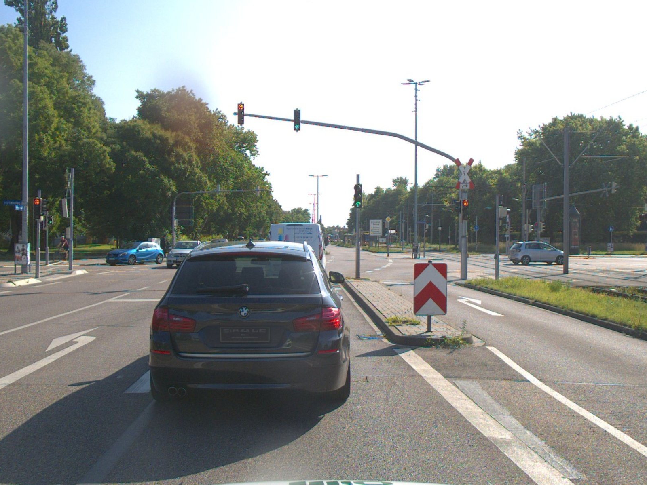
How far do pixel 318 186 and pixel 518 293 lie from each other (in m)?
60.8

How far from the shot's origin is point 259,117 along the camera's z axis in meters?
26.7

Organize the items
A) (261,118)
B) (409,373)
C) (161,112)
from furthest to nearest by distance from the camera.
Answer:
(161,112) > (261,118) > (409,373)

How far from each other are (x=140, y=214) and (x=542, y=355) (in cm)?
5242

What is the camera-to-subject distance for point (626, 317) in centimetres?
1231

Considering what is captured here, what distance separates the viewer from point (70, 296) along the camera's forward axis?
18291 mm

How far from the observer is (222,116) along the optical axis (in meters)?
68.5

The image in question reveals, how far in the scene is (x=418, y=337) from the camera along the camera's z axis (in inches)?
375

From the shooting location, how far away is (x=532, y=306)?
15.7 meters

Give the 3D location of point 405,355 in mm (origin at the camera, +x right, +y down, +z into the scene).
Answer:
(1081, 1422, 8681)

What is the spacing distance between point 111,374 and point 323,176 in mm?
71310

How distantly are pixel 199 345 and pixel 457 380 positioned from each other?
132 inches

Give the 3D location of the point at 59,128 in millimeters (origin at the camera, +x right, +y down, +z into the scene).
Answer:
(-19768, -8130, 48335)

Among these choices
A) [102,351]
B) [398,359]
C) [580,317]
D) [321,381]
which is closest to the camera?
[321,381]

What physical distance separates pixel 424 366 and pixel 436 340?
1742 millimetres

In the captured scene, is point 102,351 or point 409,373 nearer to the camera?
point 409,373

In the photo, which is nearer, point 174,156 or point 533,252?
point 533,252

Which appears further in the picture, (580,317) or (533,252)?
(533,252)

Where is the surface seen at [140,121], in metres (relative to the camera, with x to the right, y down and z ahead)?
(-19.08, -12.05, 67.35)

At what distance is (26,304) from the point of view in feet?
52.2

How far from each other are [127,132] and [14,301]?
43.0 meters

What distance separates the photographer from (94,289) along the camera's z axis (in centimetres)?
2060

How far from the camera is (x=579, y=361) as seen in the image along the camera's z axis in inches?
337
